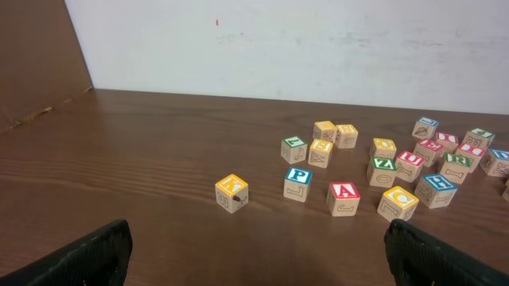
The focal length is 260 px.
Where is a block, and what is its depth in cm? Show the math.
Location: (232, 195)
Opposite edges: (224, 179), (240, 207)
Size in pixels = sqrt((240 - 224)^2 + (207 - 179)^2) = 32 px
True size ≈ 4.0 cm
Depth = focal length * true size / size in pixels = 260 * 4.0 / 32 = 32.5 cm
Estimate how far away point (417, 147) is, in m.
0.40
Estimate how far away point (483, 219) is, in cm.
31.1
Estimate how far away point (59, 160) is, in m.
0.41
